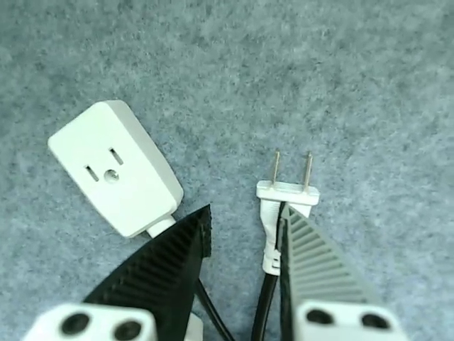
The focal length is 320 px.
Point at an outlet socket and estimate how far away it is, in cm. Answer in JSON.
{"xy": [114, 167], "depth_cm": 12.1}
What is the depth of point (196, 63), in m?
0.130
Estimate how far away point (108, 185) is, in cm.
12.3
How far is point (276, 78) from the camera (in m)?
0.127
